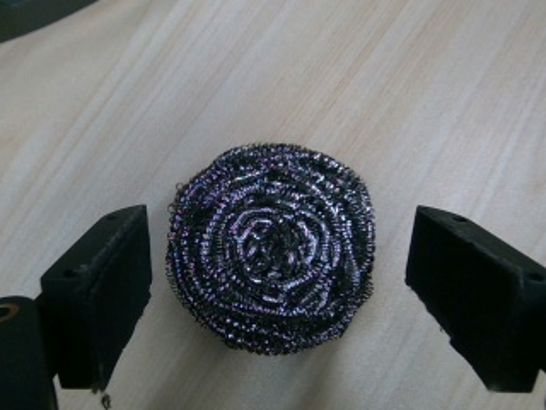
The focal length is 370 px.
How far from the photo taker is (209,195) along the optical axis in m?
0.097

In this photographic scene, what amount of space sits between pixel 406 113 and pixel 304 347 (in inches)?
3.80

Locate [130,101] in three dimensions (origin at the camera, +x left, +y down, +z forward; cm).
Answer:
(5.4, -3.9, 13.6)

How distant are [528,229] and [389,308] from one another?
0.059 meters

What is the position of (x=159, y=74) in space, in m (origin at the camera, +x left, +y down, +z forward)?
(0.044, -0.050, 0.139)

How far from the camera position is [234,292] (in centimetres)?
9.0

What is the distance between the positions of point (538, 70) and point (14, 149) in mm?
203

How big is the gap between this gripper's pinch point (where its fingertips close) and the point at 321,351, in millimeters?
47

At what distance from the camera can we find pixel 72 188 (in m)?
0.129

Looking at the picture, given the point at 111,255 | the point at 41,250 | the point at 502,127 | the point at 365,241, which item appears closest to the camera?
the point at 111,255

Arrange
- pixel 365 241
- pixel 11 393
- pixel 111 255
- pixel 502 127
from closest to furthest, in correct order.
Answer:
pixel 11 393 → pixel 111 255 → pixel 365 241 → pixel 502 127

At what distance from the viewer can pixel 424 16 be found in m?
0.151

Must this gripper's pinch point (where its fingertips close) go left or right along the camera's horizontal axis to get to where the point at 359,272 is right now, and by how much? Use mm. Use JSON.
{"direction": "right", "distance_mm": 20}

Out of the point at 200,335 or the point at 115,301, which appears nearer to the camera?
the point at 115,301

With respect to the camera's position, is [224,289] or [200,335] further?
[200,335]

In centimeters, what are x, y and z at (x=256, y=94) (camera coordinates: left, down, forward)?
(0.6, -4.2, 14.1)

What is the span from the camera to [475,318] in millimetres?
78

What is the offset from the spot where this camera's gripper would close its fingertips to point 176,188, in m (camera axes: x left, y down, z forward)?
(0.037, -0.013, 0.018)

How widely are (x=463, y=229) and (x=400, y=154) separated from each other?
62 mm

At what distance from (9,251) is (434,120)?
163 mm

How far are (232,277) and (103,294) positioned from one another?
32 mm

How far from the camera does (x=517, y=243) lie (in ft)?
0.457

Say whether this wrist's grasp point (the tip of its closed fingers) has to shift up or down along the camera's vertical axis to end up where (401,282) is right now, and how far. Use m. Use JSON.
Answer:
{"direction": "down", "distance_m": 0.020}

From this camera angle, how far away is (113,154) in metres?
0.133

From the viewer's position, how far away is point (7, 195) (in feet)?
0.417

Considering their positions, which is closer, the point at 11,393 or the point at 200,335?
the point at 11,393

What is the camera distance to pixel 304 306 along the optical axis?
3.57 inches
